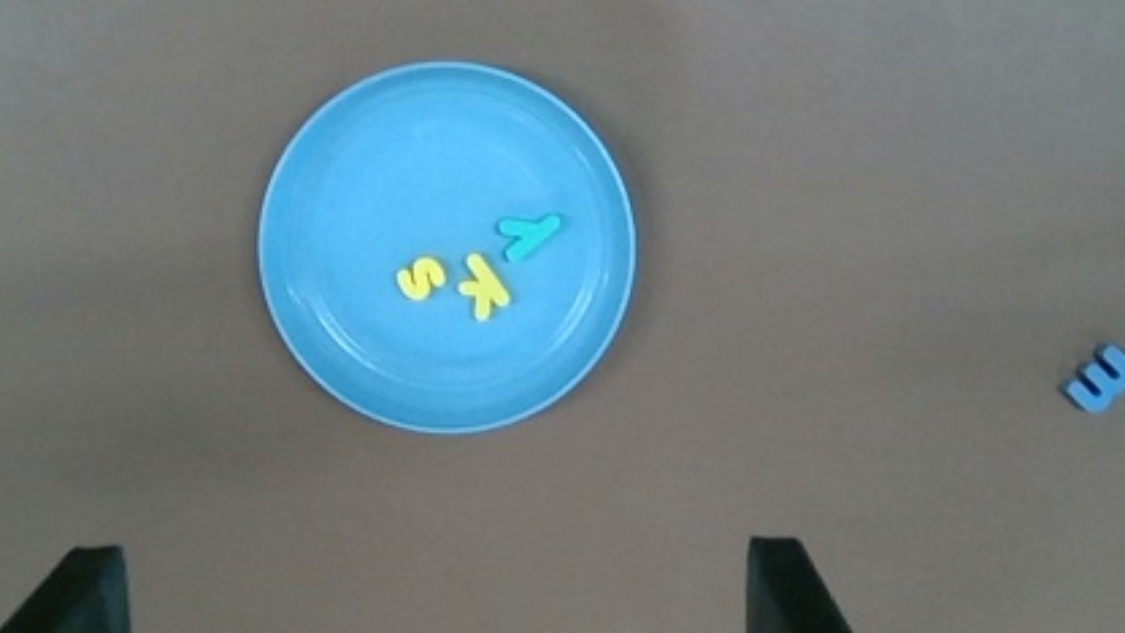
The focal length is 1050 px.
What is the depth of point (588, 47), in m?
0.564
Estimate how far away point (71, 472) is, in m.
0.588
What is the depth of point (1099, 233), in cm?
57.1
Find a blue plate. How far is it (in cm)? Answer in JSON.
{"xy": [450, 242], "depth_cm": 56.8}
